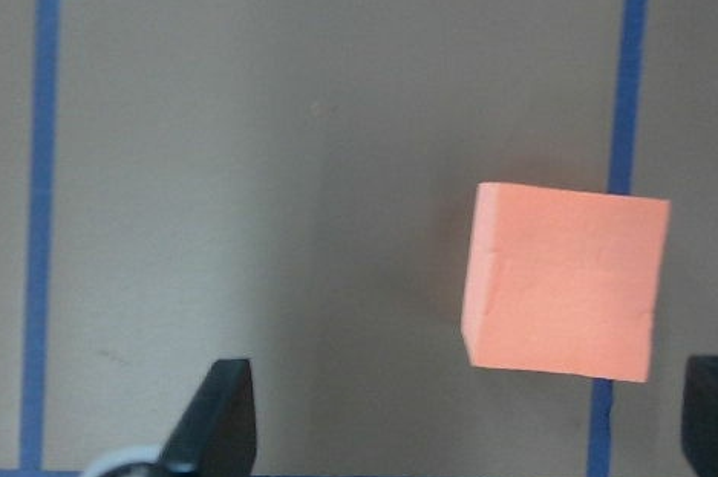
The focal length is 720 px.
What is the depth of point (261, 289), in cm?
29.9
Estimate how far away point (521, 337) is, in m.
0.245
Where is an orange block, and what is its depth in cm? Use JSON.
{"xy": [561, 294], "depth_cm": 24.5}
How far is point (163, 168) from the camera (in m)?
0.296
